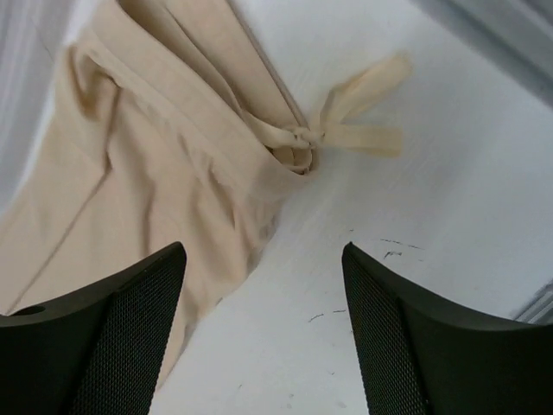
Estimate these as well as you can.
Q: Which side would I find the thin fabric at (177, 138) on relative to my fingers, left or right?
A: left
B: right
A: A
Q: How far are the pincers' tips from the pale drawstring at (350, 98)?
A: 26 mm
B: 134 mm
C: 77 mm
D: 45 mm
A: B
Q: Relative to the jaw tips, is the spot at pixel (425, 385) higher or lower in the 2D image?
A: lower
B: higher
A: A
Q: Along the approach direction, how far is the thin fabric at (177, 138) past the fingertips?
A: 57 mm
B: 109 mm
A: B
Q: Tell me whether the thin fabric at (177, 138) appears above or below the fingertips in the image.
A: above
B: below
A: A
